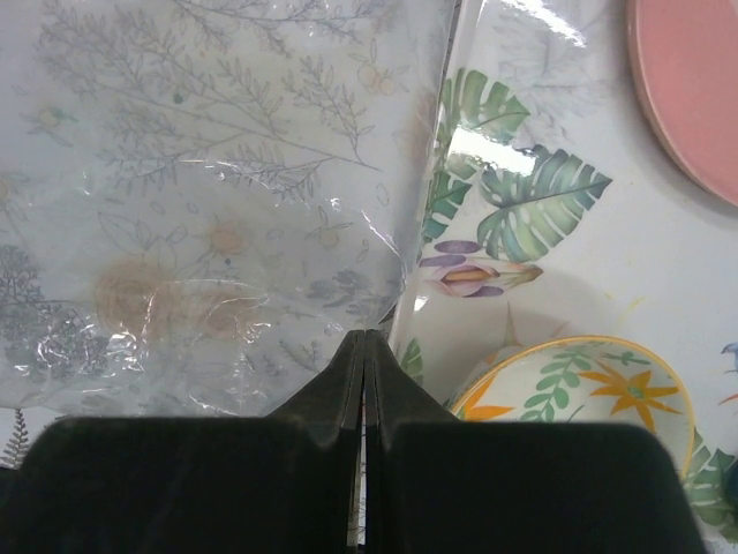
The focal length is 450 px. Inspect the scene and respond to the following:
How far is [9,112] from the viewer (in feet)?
0.633

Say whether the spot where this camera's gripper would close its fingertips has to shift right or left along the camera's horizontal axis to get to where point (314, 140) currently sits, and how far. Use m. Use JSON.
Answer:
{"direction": "left", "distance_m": 0.024}

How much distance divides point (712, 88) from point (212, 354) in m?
0.270

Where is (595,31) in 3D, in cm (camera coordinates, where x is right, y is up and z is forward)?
(10.3, 11.4, 20.5)

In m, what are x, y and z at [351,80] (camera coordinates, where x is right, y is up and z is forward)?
(-0.008, 0.092, 0.205)

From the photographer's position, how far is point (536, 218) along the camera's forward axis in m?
0.224

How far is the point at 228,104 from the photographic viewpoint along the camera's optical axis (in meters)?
0.202

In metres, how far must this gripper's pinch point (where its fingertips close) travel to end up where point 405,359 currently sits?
0.093

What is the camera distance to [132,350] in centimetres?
22.5

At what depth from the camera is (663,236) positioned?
0.764 ft

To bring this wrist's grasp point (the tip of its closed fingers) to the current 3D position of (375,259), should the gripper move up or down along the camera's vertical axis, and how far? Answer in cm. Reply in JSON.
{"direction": "up", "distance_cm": 3.1}

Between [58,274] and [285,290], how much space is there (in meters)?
0.106

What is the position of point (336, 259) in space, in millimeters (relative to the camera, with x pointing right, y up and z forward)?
(-16, 11, 225)

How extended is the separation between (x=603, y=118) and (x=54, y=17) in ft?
0.808

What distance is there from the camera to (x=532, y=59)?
205 millimetres

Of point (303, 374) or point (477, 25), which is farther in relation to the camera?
point (303, 374)

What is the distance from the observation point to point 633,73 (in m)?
0.205

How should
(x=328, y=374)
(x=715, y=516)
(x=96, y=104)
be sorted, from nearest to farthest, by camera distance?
1. (x=328, y=374)
2. (x=96, y=104)
3. (x=715, y=516)

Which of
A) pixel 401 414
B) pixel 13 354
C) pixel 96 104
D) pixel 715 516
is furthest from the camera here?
pixel 715 516

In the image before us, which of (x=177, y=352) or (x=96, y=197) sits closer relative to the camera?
(x=96, y=197)

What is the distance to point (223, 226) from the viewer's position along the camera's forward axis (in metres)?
0.215

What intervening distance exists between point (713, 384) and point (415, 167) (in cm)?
21.5

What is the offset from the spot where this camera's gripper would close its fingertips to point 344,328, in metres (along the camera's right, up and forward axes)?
(-0.012, -0.005, 0.085)

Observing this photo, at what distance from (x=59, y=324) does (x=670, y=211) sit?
31.0 cm

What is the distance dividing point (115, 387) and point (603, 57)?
28.6cm

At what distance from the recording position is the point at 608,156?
0.219m

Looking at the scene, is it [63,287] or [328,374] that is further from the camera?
[63,287]
